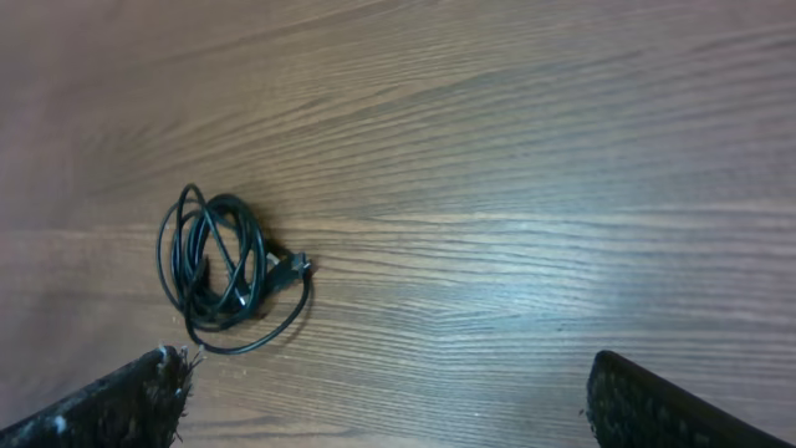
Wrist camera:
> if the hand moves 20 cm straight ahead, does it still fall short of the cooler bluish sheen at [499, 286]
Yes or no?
no
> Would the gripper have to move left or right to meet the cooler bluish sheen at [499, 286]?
right
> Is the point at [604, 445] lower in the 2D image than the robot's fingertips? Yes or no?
yes
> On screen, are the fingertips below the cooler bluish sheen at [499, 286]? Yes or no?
yes
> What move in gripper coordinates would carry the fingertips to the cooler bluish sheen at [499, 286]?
right 7.4 cm, down 9.0 cm, forward 17.1 cm
